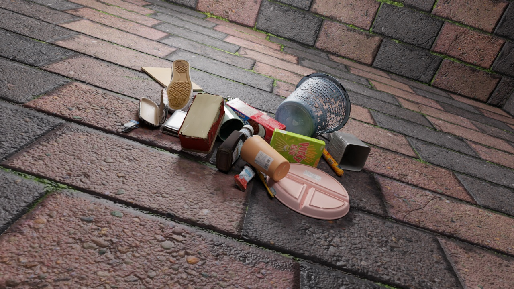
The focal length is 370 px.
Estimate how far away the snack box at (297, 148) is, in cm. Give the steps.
Edges: (270, 141), (322, 155)
Actual size ~ 15.8 cm
Size in the image = sqrt((322 - 270)**2 + (155 - 141)**2) = 54 px
Depth = focal length * actual size / size in the image = 370 * 15.8 / 54 = 108.3 cm
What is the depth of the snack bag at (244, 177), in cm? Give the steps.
Edges: (251, 166), (237, 187)
Actual size ~ 6.2 cm
Size in the image = sqrt((251 - 237)**2 + (187 - 166)**2) = 25 px
Depth = focal length * actual size / size in the image = 370 * 6.2 / 25 = 91.8 cm
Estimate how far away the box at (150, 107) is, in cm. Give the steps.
Edges: (162, 89), (162, 123)
Actual size ~ 10.1 cm
Size in the image = 123 - 89 = 34 px
Depth = focal length * actual size / size in the image = 370 * 10.1 / 34 = 109.9 cm
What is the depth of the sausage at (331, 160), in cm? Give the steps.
Edges: (323, 150), (342, 175)
Actual size ~ 10.0 cm
Size in the image = sqrt((342 - 323)**2 + (175 - 150)**2) = 31 px
Depth = focal length * actual size / size in the image = 370 * 10.0 / 31 = 119.4 cm
